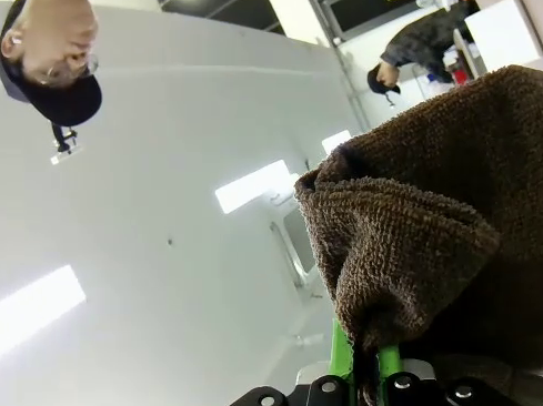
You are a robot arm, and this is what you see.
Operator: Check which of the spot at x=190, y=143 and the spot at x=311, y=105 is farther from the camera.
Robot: the spot at x=311, y=105
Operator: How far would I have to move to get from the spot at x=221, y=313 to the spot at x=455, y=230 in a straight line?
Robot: roughly 236 cm
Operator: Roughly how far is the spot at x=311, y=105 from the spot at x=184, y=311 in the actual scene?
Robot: roughly 304 cm
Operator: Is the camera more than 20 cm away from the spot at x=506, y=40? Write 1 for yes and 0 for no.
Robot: 1
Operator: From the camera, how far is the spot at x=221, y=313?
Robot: roughly 234 cm
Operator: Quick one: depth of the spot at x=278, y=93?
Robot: roughly 392 cm
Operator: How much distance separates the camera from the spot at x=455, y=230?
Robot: roughly 10 cm
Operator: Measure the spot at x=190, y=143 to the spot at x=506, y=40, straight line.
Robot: roughly 226 cm
